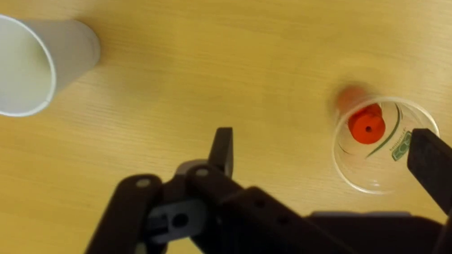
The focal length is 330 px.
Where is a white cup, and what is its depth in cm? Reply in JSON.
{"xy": [34, 54], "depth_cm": 36.0}
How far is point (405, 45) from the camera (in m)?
0.37
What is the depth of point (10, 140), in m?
0.43
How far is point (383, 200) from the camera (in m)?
0.44
